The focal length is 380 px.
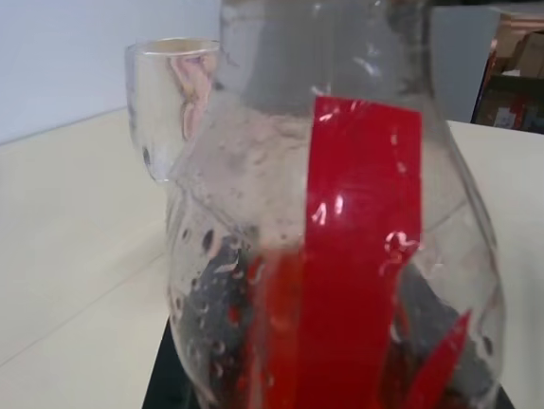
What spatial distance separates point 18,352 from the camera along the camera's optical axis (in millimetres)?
247

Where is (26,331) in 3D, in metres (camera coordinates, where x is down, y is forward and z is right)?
(0.090, 0.262, -0.174)

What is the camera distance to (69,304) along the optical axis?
11.25 inches

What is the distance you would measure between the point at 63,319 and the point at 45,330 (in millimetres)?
14

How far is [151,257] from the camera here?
1.090 ft

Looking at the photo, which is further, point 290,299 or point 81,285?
point 81,285

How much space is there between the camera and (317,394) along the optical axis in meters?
0.05

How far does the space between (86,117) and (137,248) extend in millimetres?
486

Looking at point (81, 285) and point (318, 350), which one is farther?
point (81, 285)

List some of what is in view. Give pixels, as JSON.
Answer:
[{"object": "wine glass", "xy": [166, 103]}]

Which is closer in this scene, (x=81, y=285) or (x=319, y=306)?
(x=319, y=306)

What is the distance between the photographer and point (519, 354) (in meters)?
0.24

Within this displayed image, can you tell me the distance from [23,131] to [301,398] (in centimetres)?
73.3

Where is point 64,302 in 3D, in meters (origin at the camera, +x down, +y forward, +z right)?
(0.075, 0.287, -0.159)

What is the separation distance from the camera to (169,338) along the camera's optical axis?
69 mm

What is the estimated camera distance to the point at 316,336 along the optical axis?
5.4 centimetres

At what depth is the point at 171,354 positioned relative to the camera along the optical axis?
0.06 meters
